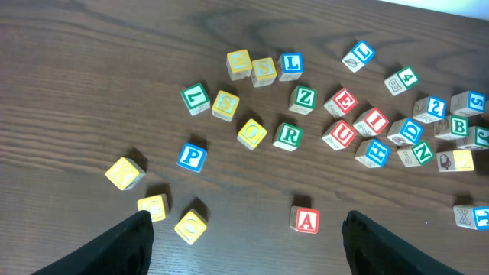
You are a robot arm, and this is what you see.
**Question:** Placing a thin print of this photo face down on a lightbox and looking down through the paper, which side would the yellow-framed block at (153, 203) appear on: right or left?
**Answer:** right

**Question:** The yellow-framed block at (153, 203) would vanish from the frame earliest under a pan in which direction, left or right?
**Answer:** right

